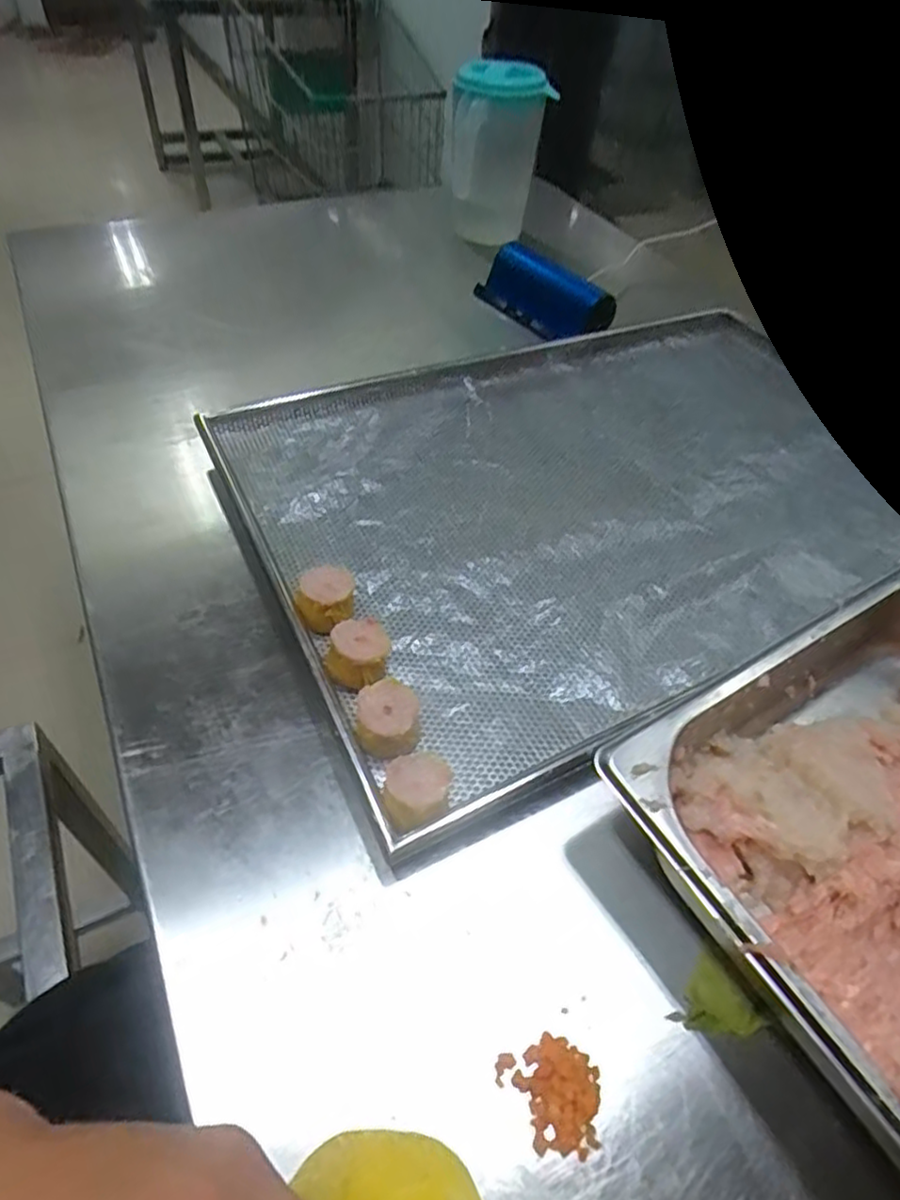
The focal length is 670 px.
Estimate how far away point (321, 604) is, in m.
0.44
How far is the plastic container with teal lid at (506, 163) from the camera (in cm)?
86.9
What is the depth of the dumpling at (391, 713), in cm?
40.8
